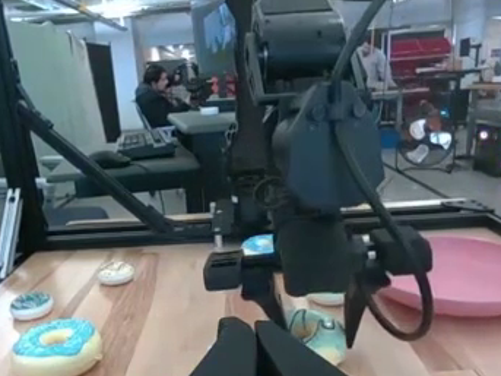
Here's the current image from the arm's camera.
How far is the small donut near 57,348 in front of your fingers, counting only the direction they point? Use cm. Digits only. 26.8
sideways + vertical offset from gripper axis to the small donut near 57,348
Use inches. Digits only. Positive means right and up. [-5.6, -6.7]
